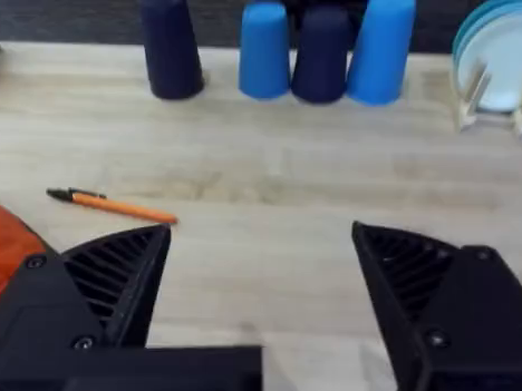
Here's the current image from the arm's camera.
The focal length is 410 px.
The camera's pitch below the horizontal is 49°.
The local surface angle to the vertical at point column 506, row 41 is 11°.
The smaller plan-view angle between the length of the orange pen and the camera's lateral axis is 14°.
